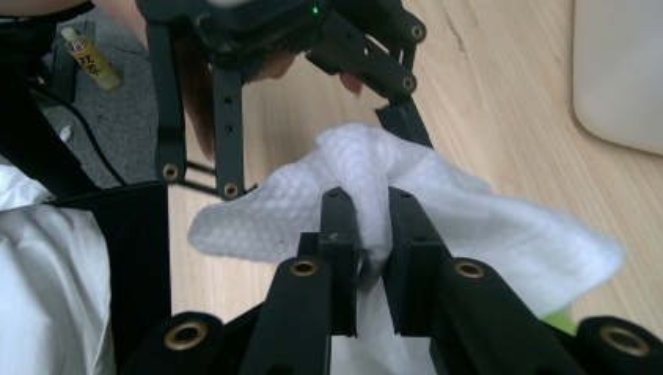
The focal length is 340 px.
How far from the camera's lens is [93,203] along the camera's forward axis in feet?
1.392

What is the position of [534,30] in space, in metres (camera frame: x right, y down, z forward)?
(0.192, -0.148, 0.320)

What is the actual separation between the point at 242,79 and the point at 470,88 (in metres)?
0.225

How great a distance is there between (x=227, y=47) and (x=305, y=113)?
0.519ft

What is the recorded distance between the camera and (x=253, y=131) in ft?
0.887

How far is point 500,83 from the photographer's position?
0.294m

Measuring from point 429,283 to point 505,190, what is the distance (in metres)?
0.211

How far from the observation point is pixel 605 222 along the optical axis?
0.245 meters

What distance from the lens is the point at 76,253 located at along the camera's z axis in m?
0.318

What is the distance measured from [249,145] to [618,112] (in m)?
0.270

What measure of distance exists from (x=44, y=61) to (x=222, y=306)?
1334 millimetres

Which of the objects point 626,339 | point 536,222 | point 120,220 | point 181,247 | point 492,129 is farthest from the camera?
point 120,220

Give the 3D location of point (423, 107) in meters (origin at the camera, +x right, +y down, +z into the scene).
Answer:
(0.076, -0.066, 0.282)

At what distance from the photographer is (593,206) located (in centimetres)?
25.0

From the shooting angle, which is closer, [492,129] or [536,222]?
[536,222]

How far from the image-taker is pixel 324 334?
0.052 m

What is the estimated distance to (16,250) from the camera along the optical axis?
0.962 feet

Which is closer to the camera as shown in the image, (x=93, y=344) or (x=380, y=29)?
(x=380, y=29)

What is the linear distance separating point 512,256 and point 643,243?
20.3cm

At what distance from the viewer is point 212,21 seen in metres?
0.118

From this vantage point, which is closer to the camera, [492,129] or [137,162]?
[492,129]

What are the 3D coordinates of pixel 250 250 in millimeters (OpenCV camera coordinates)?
(-30, 23, 127)

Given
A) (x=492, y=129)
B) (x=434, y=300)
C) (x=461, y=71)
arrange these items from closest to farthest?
(x=434, y=300)
(x=492, y=129)
(x=461, y=71)
